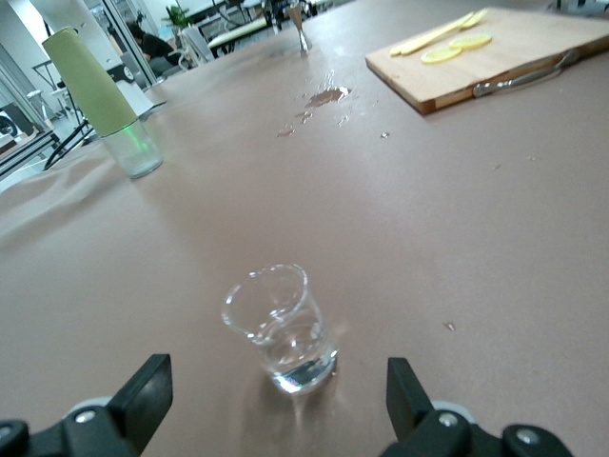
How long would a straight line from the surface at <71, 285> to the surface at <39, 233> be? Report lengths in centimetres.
About 25.1 cm.
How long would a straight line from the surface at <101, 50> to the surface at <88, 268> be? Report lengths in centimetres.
About 85.2 cm.
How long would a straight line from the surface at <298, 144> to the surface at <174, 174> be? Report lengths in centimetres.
About 21.8 cm.
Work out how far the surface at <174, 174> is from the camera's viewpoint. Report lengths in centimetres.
About 58.7 cm.
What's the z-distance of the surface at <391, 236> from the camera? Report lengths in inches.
About 11.3 in.
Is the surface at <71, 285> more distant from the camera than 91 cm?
No.
